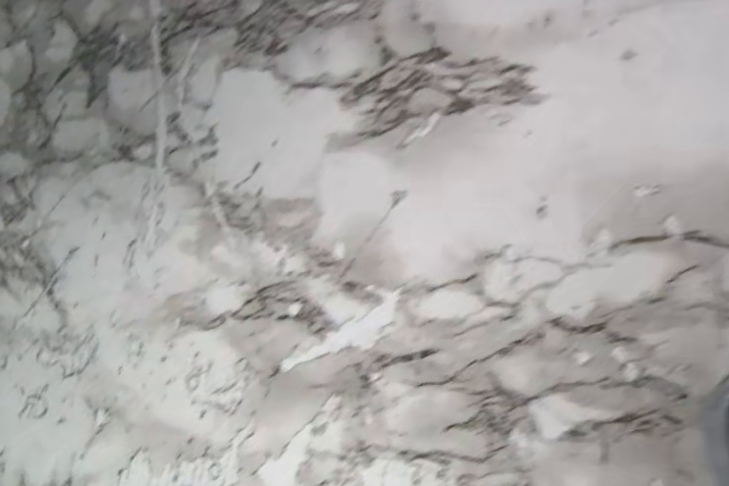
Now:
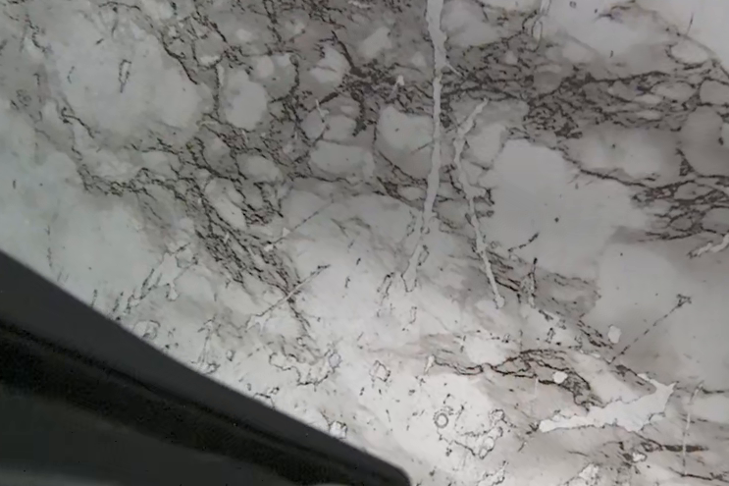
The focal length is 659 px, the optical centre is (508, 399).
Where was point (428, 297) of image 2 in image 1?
[168, 257]
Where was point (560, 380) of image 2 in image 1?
[295, 312]
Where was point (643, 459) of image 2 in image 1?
[379, 377]
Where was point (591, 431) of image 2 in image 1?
[328, 359]
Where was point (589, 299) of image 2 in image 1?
[312, 219]
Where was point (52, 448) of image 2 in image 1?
moved
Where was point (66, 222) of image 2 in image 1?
out of view
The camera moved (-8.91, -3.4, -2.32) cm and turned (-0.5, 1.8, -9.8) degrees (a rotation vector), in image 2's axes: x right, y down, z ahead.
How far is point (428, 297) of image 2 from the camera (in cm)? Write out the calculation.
In image 1: (168, 257)
Lens distortion: small, but non-square pixels can throw off triangulation
Estimated depth ≈ 25.7 cm
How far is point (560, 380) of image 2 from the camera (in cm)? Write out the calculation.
In image 1: (295, 312)
Lens distortion: small
With the camera's turn undone = (295, 312) rotated by (0.5, -1.8, 9.8) degrees = (290, 268)
Shift in x = 290 − 560 = -270 px
Pixels from centre = 290 − 508 = -218 px
Depth = (focal length × move right − pixels from centre × move ahead) ÷ shift = (659 × (-8.91) − (-218) × (-2.32)) ÷ (-270) = (-5871.69 − 505.76) ÷ (-270) = -6377.45 ÷ (-270) = 23.6 cm
